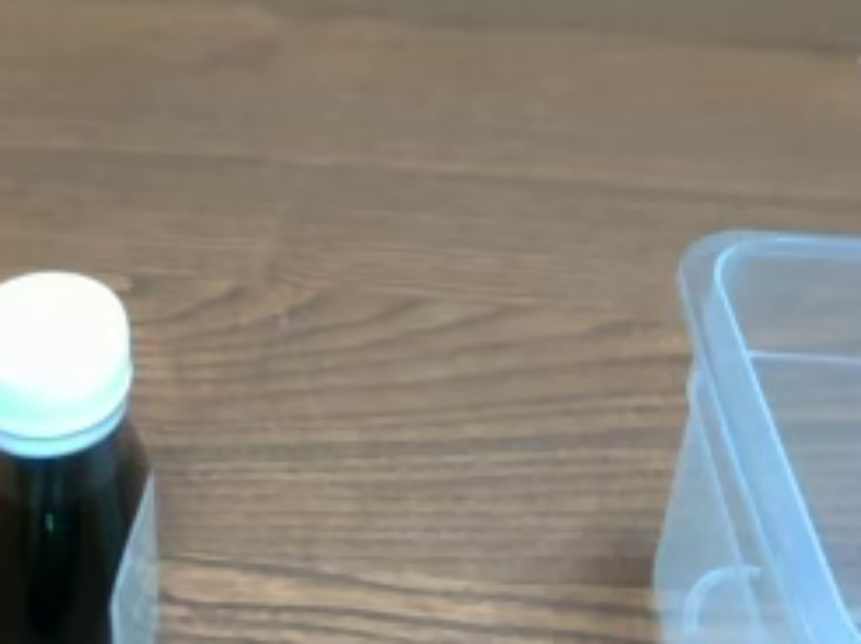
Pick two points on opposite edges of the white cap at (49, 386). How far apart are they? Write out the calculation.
Physical size ≈ 3.5 cm
Edge pixels: (38, 273), (56, 454)
Size in pixels = √((56 - 38)² + (454 - 273)²) = 182 px
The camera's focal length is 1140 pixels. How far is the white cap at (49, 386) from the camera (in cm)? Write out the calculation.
Depth = focal length · physical size / size in pixels = 1140 · 3.5 / 182 = 21.9 cm
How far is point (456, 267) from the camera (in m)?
0.42
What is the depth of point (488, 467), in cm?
33.5
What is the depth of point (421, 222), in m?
0.45
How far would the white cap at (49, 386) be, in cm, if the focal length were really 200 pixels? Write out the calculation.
Depth = focal length · physical size / size in pixels = 200 · 3.5 / 182 = 3.8 cm
